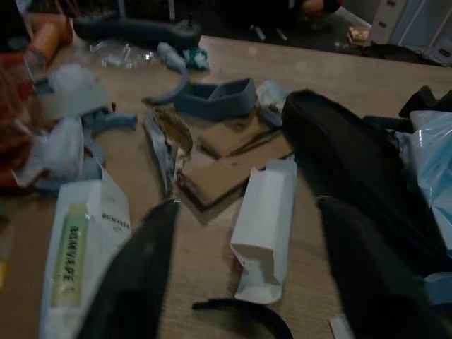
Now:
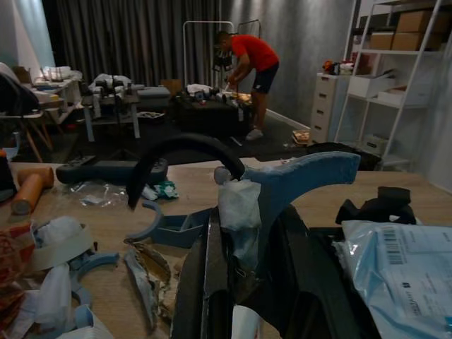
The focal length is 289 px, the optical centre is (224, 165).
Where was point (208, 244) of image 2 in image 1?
on the gripper
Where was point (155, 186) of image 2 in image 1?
[183, 52]
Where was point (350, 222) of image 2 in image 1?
[424, 113]
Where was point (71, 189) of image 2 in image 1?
[91, 46]
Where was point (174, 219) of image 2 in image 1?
[202, 89]
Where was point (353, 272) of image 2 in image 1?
[420, 167]
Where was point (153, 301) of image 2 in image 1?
[169, 165]
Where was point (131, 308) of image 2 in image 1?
[146, 172]
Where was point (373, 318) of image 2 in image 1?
[437, 220]
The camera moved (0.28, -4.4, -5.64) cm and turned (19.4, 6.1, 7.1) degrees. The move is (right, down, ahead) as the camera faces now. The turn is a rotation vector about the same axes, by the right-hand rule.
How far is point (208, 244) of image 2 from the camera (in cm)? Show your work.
In image 1: it moves with the camera, so can't triangulate
Estimated depth ≈ 7.3 cm
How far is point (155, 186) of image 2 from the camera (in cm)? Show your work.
In image 1: (183, 52)
Lens distortion: small
Without the rotation = (183, 52) rotated by (-19.4, -6.1, -7.1) degrees = (147, 161)
Parallax in y = 161 - 186 = -25 px
Pixels from centre = 161 - 165 = -4 px
Depth = (focal length · move down - pixels from centre · move ahead) / parallax = (289 · (-4.4) - (-4) · (-5.64)) / (-25) = (-1271.6 - 22.56) / (-25) = -1294.16 / (-25) = 51.8 cm
